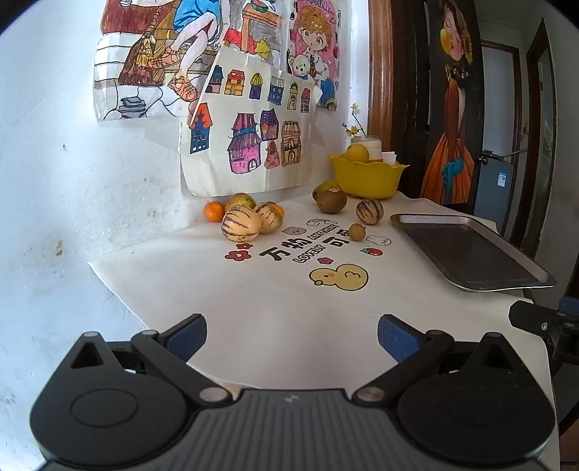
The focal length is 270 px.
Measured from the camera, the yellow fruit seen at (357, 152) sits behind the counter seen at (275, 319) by 371 mm.
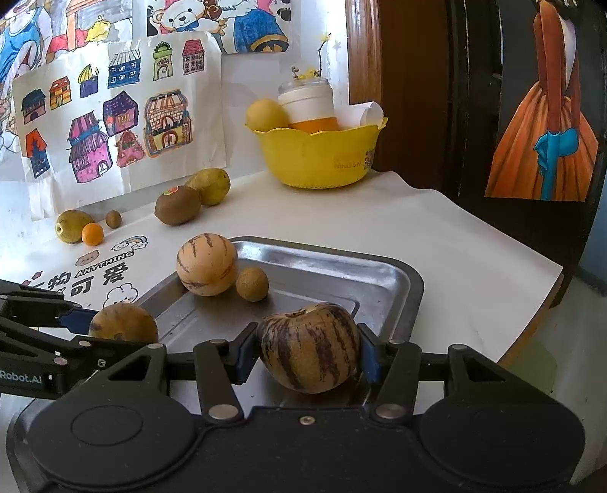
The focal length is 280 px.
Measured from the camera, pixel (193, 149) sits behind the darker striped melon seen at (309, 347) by 331 mm.
